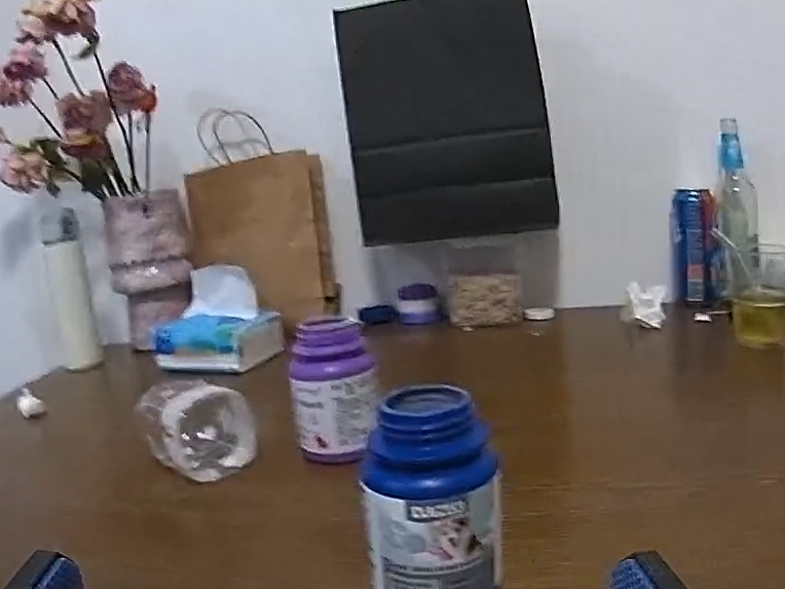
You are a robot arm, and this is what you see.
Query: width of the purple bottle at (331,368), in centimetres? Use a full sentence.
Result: To fit around the purple bottle at (331,368), the fingers should spread 6.1 centimetres.
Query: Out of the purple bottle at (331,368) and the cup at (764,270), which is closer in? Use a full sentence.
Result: Of the purple bottle at (331,368) and the cup at (764,270), the camera is closer to the purple bottle.
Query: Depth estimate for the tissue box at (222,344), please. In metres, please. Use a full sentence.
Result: The tissue box at (222,344) sits 0.734 metres from the camera.
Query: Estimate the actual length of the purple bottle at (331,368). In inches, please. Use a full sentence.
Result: Physically, the purple bottle at (331,368) is about 4.2 inches in length.
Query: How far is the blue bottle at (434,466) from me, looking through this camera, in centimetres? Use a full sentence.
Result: The blue bottle at (434,466) sits 25.9 centimetres from the camera.
